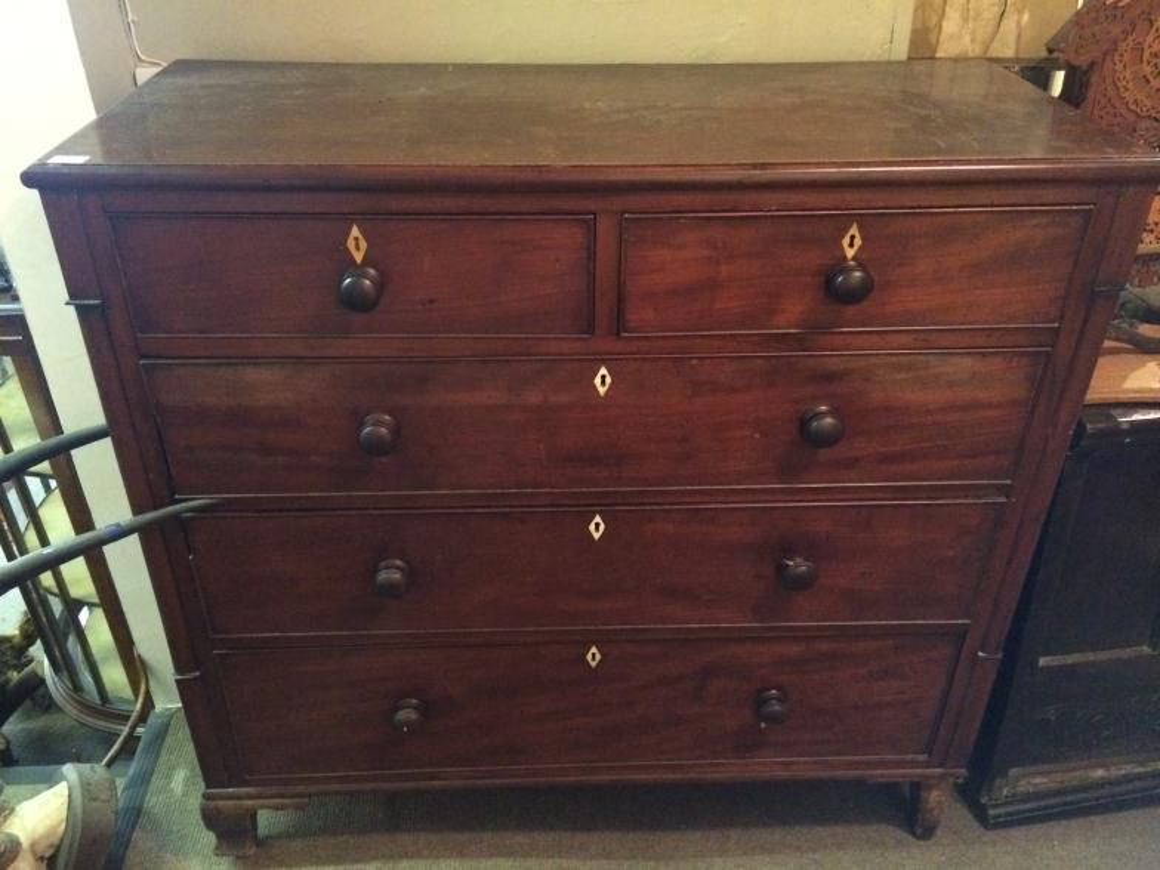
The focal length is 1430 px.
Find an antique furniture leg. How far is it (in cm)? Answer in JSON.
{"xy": [240, 821], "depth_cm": 198.6}
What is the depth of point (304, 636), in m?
1.819
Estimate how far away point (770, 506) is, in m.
1.757
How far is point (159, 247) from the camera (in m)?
1.585
